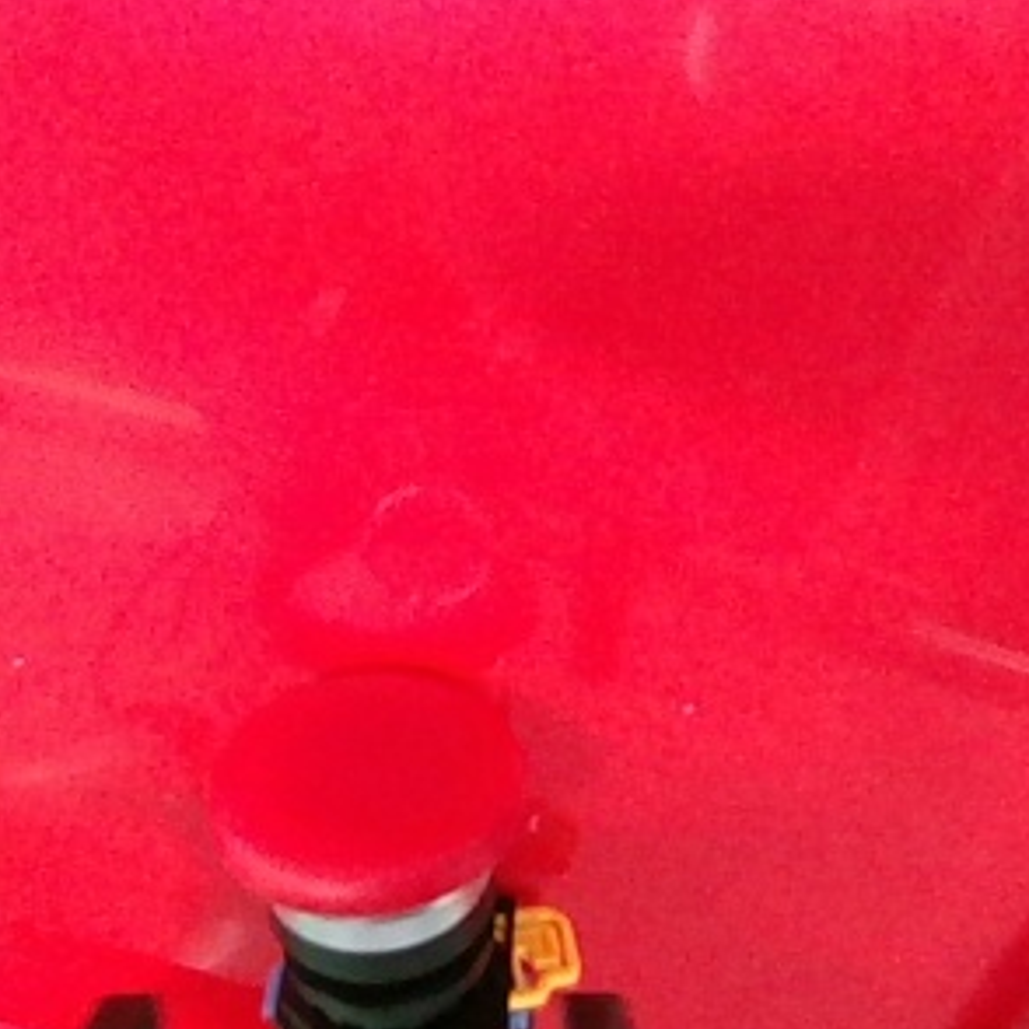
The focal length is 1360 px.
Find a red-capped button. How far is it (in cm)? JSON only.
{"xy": [372, 789], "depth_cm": 16.2}
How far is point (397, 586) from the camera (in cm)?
16.8
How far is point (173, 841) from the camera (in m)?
0.20
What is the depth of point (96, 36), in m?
0.14
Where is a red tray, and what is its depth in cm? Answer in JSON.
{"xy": [852, 281], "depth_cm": 14.3}
